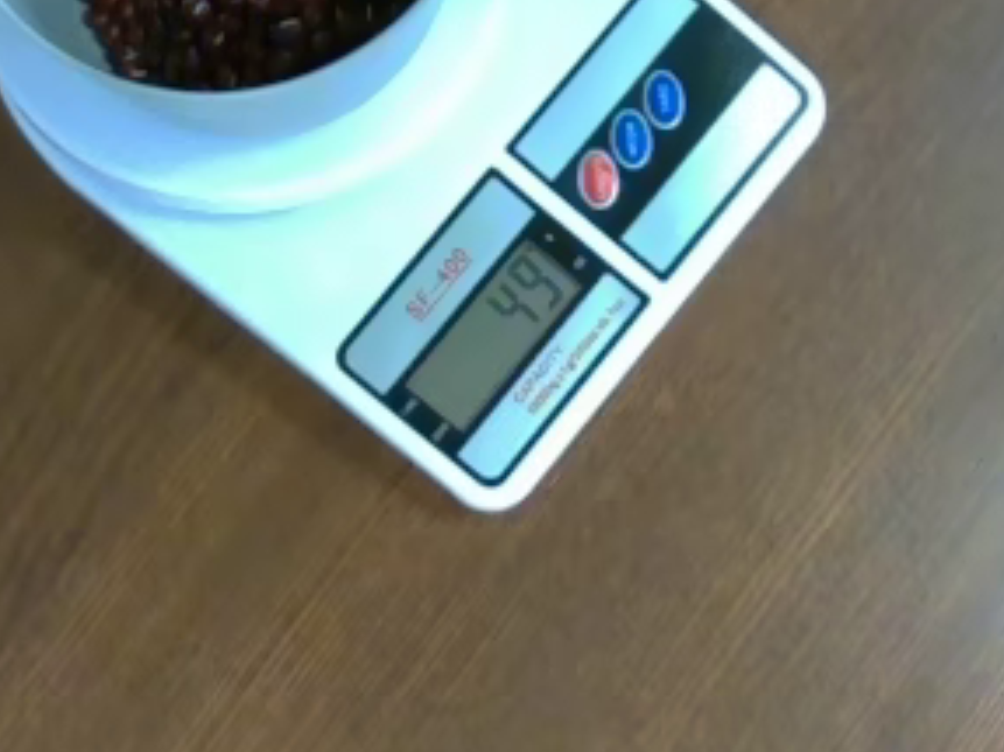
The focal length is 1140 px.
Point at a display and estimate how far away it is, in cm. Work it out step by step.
Position in the image: (529, 295)
Endpoints: (434, 407), (556, 262)
Span in pixels = sqrt((556 - 434)^2 + (407 - 262)^2) = 189 px
Actual span ≈ 5.1 cm
Distance from the camera = focal length * actual span / span in pixels = 1140 * 5.1 / 189 = 30.8 cm
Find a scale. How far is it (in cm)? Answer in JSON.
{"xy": [460, 246], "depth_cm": 30.3}
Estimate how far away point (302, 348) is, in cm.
29.9
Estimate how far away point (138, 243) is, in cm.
32.6
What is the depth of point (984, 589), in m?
0.315
